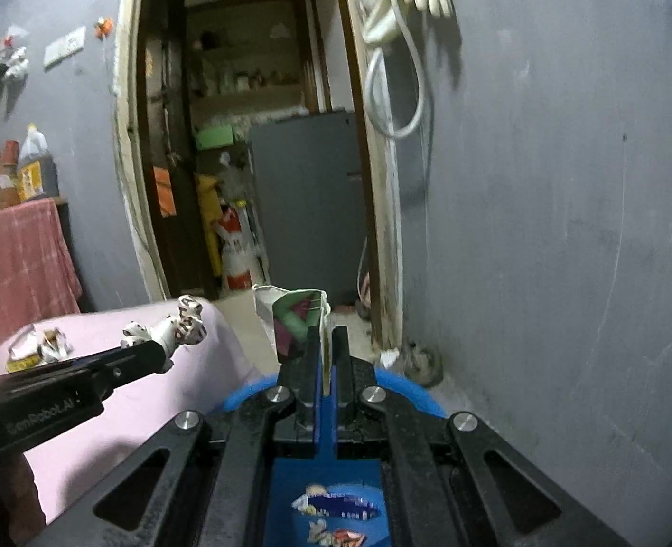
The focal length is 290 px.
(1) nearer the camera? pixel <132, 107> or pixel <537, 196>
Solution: pixel <537, 196>
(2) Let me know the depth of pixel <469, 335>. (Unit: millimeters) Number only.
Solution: 717
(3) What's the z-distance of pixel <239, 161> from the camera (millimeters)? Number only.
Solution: 1538
